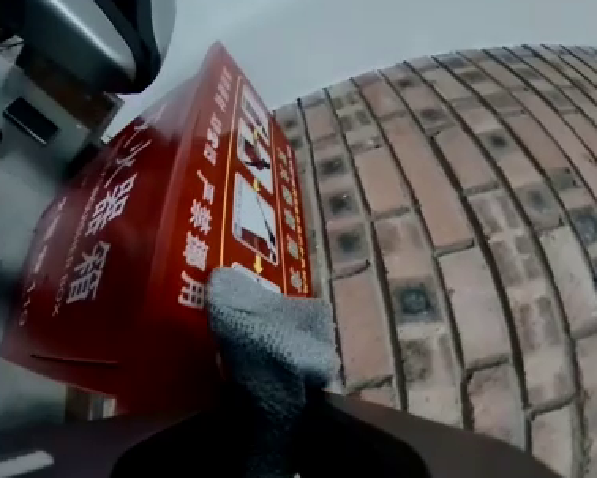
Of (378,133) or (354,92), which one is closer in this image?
(378,133)

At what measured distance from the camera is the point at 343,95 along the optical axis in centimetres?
44.8

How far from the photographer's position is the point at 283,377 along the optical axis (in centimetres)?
8.0

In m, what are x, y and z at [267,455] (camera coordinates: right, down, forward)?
(-0.010, 0.077, 0.064)

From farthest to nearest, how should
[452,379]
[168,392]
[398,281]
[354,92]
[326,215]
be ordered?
1. [354,92]
2. [326,215]
3. [398,281]
4. [452,379]
5. [168,392]

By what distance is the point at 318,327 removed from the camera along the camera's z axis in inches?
4.15

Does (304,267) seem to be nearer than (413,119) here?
Yes

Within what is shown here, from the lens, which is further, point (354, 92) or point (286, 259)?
point (354, 92)

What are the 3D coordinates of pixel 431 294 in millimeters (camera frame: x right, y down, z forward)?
(139, 54, 228)

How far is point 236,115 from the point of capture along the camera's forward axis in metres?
0.217

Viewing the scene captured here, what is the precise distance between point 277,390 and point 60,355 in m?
0.166

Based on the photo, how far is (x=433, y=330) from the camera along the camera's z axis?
0.692ft

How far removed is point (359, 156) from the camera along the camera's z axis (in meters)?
0.354

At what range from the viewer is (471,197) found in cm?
25.9

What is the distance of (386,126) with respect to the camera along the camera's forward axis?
0.364 metres

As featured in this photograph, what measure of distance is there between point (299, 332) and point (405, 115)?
15.60 inches

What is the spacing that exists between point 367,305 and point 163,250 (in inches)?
8.40

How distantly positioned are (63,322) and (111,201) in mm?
106

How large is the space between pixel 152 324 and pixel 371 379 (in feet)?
0.701

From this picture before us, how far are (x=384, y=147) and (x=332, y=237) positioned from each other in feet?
0.538

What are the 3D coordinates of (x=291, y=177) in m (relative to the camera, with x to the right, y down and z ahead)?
(-0.009, -0.083, 0.322)

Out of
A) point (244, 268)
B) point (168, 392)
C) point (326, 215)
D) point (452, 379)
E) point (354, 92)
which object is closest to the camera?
point (168, 392)

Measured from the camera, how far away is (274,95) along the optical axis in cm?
49.5
